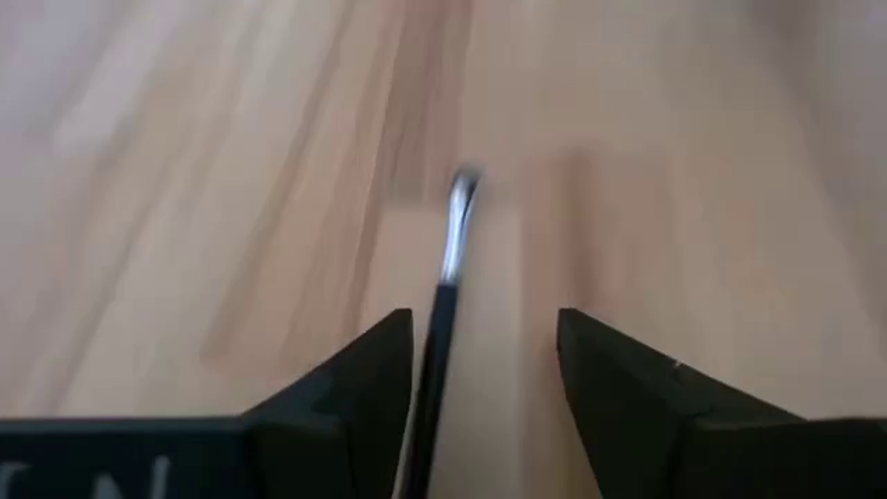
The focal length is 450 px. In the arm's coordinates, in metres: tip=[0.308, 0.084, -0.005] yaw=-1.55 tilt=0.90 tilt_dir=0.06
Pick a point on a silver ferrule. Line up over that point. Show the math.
Silver ferrule: pixel (456, 241)
Where the gripper would land: (487, 343)
Offset right in the picture ≈ -0.007 m
Offset up in the picture ≈ 0.030 m
Picture right, in the arm's axes = (cos(yaw), sin(yaw)) = (cos(-1.55), sin(-1.55)) = (0.021, -1.000)
Picture up, in the arm's axes = (-sin(yaw), cos(yaw)) = (1.000, 0.021)
Move = offset right × picture right + offset up × picture up = -0.007 × (0.021, -1.000) + 0.030 × (1.000, 0.021) = (0.030, 0.008) m
New position = tip + move = (0.308, 0.084) + (0.030, 0.008) = (0.338, 0.092) m
Distance to move = √(0.030² + 0.008²) = 0.031 m
Already lined up (within 0.02 m)? 0.031 ≥ 0.02, so no
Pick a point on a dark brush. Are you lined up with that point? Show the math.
Dark brush: pixel (441, 333)
Where the gripper would land: (487, 343)
Offset right in the picture ≈ -0.011 m
Offset up in the picture ≈ 0.002 m
Picture right, in the arm's axes = (cos(yaw), sin(yaw)) = (cos(-1.55), sin(-1.55)) = (0.021, -1.000)
Picture up, in the arm's axes = (-sin(yaw), cos(yaw)) = (1.000, 0.021)
Move = offset right × picture right + offset up × picture up = -0.011 × (0.021, -1.000) + 0.002 × (1.000, 0.021) = (0.002, 0.011) m
New position = tip + move = (0.308, 0.084) + (0.002, 0.011) = (0.310, 0.095) m
Distance to move = √(0.002² + 0.011²) = 0.011 m
Lined up (within 0.02 m)? 0.011 < 0.02, so yes
